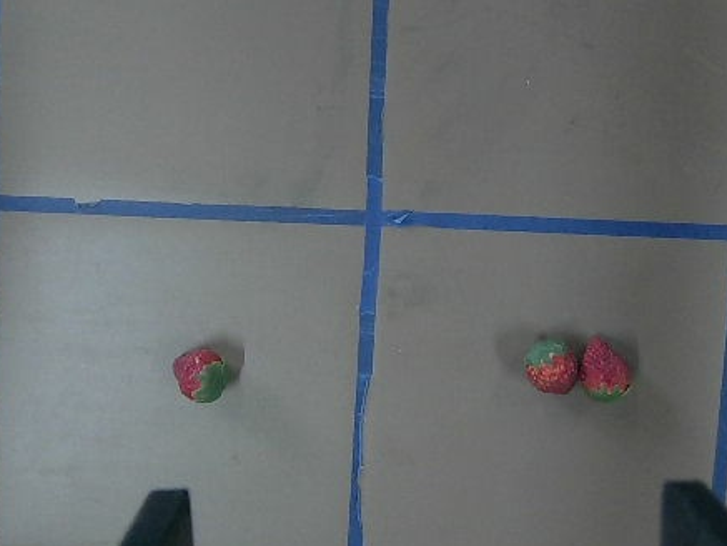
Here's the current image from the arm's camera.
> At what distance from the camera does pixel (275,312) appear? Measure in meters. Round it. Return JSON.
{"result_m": 0.50}
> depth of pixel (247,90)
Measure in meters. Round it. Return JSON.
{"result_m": 0.48}
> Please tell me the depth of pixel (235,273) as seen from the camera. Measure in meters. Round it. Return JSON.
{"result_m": 0.50}
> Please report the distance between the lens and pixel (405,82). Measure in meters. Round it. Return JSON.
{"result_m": 0.48}
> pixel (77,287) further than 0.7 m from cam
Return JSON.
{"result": false}
